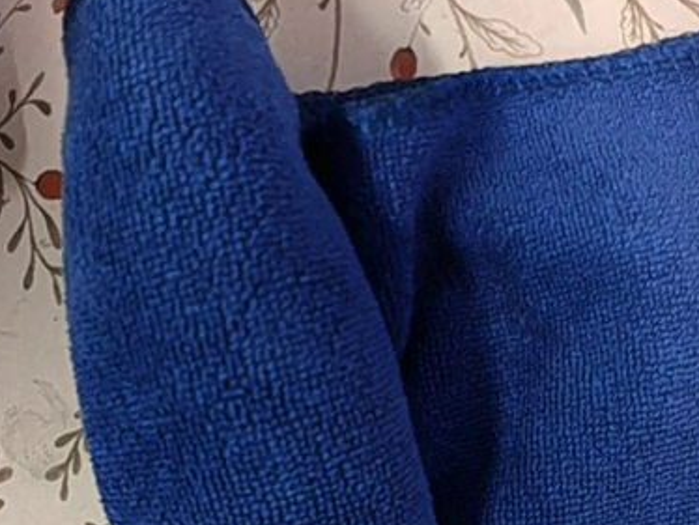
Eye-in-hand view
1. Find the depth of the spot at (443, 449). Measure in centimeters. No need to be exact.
11 cm
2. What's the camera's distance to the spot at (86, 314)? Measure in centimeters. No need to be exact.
8 cm
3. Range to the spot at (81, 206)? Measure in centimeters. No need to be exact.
8 cm
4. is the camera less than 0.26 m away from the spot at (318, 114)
yep
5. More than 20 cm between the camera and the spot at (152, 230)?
nope
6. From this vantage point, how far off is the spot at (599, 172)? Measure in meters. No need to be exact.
0.11 m
